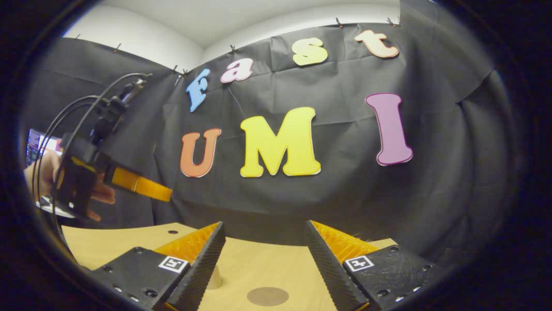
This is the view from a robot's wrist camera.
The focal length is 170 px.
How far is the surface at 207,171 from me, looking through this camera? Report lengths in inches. Depth: 31.8 inches.
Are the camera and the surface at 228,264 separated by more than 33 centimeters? Yep
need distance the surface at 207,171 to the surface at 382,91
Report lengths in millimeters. 929 millimeters or so.
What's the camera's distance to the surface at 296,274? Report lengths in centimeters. Roughly 35.9 centimeters.
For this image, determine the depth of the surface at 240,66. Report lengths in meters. Its depth is about 0.942 meters.
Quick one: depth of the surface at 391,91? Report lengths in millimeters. It's about 498 millimeters away.
